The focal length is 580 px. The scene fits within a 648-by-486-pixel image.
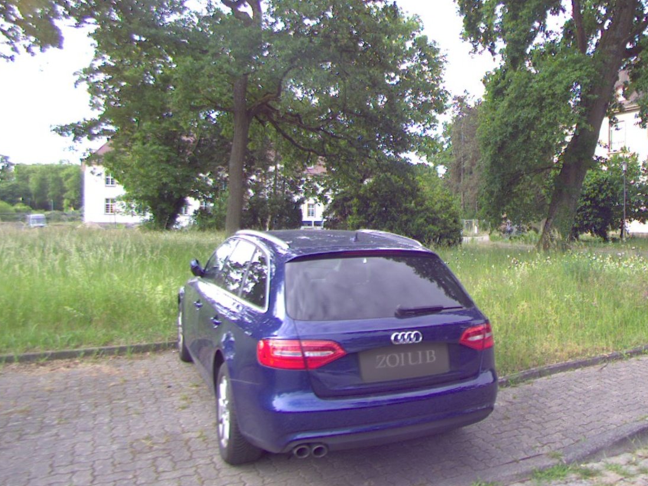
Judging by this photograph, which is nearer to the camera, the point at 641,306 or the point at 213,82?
the point at 641,306

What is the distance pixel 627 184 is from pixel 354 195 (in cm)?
2102

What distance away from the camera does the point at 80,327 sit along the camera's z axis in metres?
7.46

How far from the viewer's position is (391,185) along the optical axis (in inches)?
1013

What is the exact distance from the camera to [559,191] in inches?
845

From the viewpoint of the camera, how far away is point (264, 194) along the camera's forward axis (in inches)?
1817

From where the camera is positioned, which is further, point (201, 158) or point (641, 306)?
point (201, 158)

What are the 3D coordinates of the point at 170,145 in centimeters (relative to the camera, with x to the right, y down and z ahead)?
(-1138, -711, 4625)

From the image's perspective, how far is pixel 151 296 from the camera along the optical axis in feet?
26.6

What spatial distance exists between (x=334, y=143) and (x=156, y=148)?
69.3ft

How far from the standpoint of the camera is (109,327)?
746cm

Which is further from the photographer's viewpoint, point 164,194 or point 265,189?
point 164,194

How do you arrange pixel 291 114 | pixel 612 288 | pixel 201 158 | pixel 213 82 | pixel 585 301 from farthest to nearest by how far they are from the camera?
pixel 201 158 → pixel 291 114 → pixel 213 82 → pixel 612 288 → pixel 585 301

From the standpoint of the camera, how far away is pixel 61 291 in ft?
25.5

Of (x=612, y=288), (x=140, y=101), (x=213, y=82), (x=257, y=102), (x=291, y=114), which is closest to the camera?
(x=612, y=288)

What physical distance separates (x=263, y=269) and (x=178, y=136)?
149 ft

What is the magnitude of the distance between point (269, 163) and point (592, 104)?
95.6 feet

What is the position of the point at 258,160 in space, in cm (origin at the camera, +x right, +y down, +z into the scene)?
(-472, -598, 4465)

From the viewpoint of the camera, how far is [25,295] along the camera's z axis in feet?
26.7

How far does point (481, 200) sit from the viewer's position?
1990 centimetres

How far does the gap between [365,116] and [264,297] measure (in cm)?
2035

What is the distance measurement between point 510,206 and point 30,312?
70.2 ft

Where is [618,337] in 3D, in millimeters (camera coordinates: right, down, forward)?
(3523, 1093, 6545)
